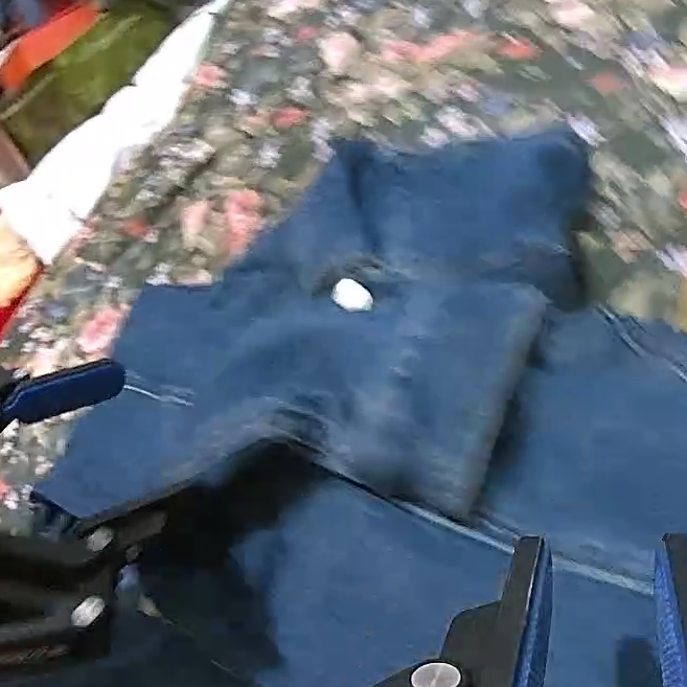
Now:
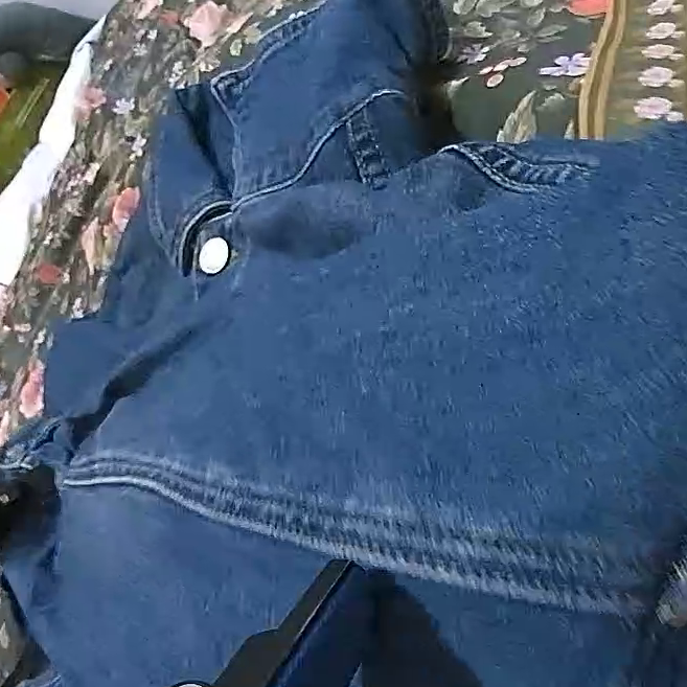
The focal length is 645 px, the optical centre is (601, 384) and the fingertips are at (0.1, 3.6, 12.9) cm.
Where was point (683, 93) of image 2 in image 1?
out of view
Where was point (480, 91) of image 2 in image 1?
[614, 261]
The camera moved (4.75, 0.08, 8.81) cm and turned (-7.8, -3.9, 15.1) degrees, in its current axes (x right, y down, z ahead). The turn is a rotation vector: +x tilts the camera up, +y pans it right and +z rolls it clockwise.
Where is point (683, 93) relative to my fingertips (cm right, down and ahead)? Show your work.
Same point in image 1: out of view, so can't triangulate
Estimated depth ≈ 17.8 cm
Right of the camera ≈ 2.4 cm
Down from the camera ≈ -8.7 cm
From the fingertips = (right, down, depth) - fingertips = (2.4, -8.7, 17.8) - (0.1, 3.6, 12.9) = (2.3, -12.3, 4.9) cm
Between the fingers? no
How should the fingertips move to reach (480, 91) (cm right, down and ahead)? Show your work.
Same point in image 1: (614, 261)
Lens distortion: too large to triangulate
Estimated depth ≈ 21.5 cm
Right of the camera ≈ -4.4 cm
Down from the camera ≈ -10.7 cm
From the fingertips = (right, down, depth) - fingertips = (-4.4, -10.7, 21.5) - (0.1, 3.6, 12.9) = (-4.5, -14.3, 8.6) cm
Between the fingers? no
